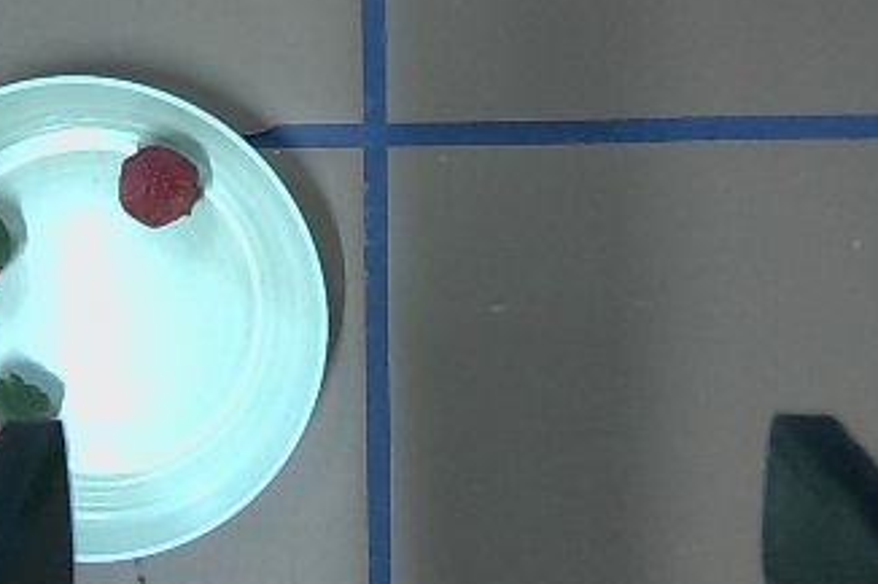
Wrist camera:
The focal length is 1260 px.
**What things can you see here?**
I can see a round plate with a few red and green items on it, strips of tape on a flat surface, and two dark gripper fingers.

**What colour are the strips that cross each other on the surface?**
The crossing strips are blue.

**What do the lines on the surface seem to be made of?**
Adhesive tape

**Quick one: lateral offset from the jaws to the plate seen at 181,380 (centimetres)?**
Left: 8.0 centimetres

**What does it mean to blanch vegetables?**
Boil briefly, then cool in ice water

